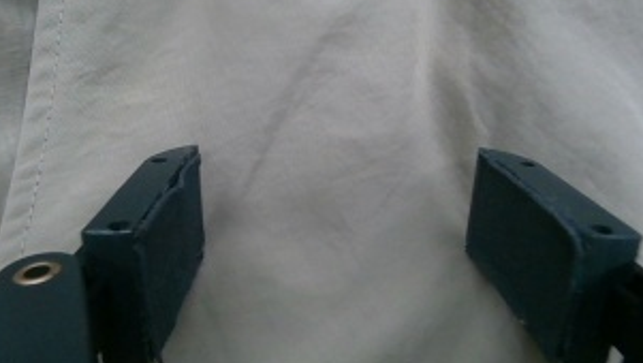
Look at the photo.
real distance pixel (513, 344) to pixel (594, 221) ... 32 mm
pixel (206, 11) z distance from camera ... 144 mm
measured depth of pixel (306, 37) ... 133 mm
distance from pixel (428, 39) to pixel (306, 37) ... 40 mm
